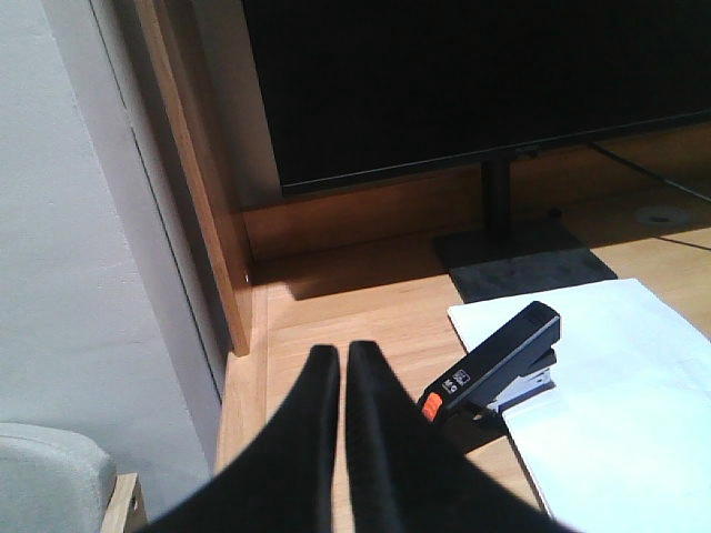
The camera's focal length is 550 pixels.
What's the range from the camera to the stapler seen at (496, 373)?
0.436 m

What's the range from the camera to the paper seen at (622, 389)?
0.473 m

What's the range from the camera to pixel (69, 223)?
0.509 m

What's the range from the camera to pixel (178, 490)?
0.675 m

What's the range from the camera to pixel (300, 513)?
0.061 m

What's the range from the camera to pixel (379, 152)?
0.573 m

